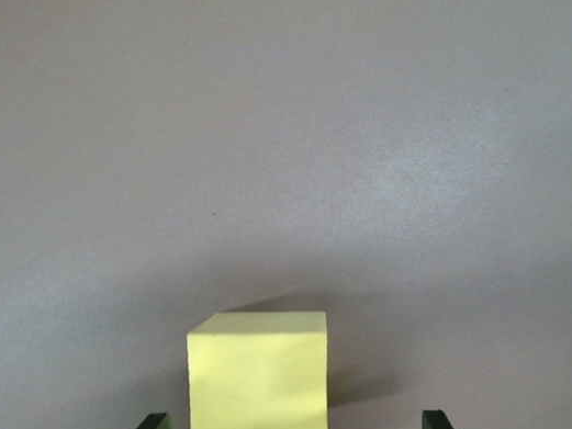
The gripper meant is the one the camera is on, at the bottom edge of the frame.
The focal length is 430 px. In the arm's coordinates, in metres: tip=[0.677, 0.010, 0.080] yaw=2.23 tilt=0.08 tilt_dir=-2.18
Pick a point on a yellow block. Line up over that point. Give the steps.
Yellow block: pixel (261, 385)
Going straight down, the gripper lands at: (303, 394)
Offset right in the image: about -0.019 m
Offset up in the image: about 0.005 m
Image right, in the arm's axes = (cos(yaw), sin(yaw)) = (cos(2.23), sin(2.23)) = (-0.612, 0.790)
Image up, in the arm's axes = (-sin(yaw), cos(yaw)) = (-0.790, -0.612)
Move = offset right * image right + offset up * image up = -0.019 * (-0.612, 0.790) + 0.005 * (-0.790, -0.612) = (0.008, -0.018) m
New position = tip + move = (0.677, 0.010) + (0.008, -0.018) = (0.685, -0.008) m
Distance to move = sqrt(0.008^2 + (-0.018)^2) = 0.01970 m
Already lined up (within 0.02 m)? 0.01970 < 0.02, so yes
